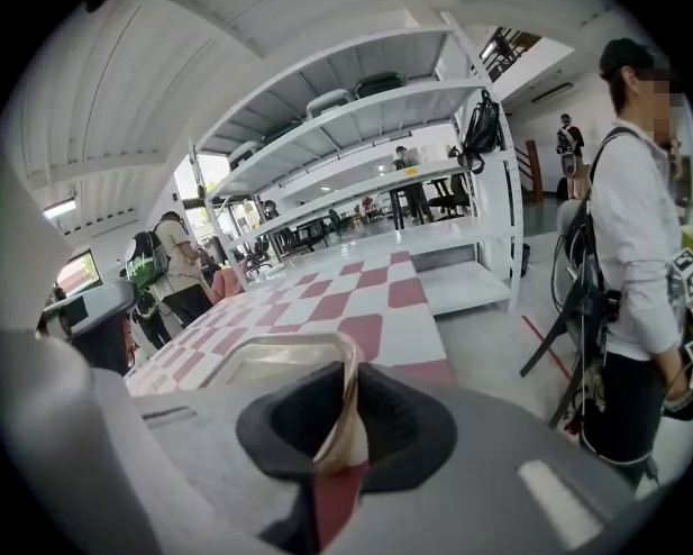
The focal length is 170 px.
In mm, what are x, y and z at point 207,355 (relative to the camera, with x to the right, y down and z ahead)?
(-291, 161, 277)

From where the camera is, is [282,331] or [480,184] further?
[480,184]

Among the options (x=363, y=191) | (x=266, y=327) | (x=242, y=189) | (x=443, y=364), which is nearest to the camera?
(x=443, y=364)

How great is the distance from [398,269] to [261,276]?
4.322ft

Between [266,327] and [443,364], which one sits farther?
[266,327]

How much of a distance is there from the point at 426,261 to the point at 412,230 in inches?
16.17

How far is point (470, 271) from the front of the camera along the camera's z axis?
1267mm

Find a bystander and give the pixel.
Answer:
(636, 252)

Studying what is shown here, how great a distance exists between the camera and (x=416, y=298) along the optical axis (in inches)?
9.29

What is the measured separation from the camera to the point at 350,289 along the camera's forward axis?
1.125 ft

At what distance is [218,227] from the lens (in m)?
1.107

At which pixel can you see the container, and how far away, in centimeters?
[272, 357], 18.5 centimeters

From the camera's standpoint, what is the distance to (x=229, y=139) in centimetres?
100.7

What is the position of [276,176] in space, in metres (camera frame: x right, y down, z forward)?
(-0.639, -0.917, 1.357)

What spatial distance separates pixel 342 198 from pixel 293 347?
866 millimetres

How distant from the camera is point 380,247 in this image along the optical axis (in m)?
1.072

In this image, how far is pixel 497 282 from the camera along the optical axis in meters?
1.006

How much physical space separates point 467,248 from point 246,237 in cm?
188.5

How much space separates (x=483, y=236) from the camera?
794 mm
